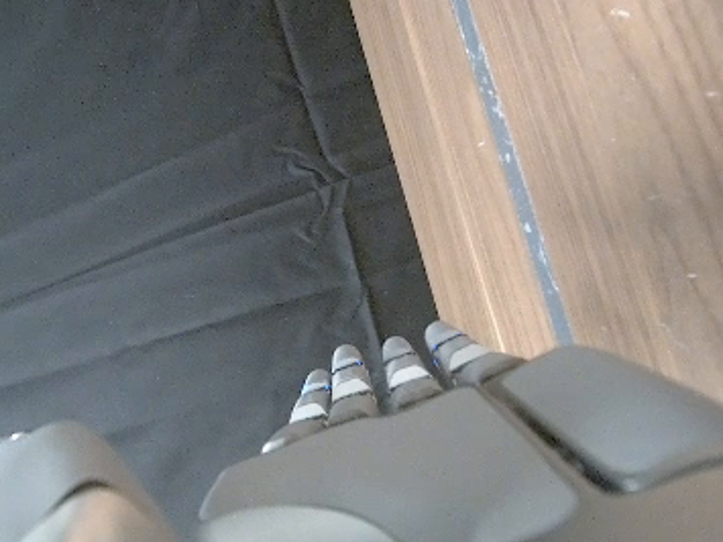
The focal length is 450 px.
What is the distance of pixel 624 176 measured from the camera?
0.20 meters

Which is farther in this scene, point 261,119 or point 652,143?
point 261,119

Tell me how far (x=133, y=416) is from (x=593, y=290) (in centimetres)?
46.8

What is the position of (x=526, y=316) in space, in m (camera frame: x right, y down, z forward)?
(0.100, 0.028, 0.309)

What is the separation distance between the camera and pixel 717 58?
151 mm

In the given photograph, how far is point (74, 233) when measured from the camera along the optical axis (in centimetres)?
51.2

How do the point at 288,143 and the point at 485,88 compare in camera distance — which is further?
the point at 288,143

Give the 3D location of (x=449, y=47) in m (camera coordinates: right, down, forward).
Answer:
(0.053, -0.133, 0.321)

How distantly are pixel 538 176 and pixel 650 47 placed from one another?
0.09 meters

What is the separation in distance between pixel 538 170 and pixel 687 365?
106mm

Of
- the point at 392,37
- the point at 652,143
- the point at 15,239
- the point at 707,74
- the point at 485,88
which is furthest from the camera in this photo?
the point at 15,239

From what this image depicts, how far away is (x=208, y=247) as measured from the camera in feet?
1.69

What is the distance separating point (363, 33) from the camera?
21.33 inches

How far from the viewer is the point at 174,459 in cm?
47.3

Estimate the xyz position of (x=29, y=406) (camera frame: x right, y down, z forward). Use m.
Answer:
(-0.399, 0.149, 0.475)

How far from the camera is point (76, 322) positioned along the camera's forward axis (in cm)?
49.4

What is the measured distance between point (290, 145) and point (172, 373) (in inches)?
11.13

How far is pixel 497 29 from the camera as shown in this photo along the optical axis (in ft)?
0.85

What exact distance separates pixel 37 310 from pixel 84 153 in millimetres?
190

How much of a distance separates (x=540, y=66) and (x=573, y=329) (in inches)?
4.76

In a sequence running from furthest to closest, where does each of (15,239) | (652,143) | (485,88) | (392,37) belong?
1. (15,239)
2. (392,37)
3. (485,88)
4. (652,143)

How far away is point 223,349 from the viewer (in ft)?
1.63

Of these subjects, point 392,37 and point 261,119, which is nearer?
point 392,37
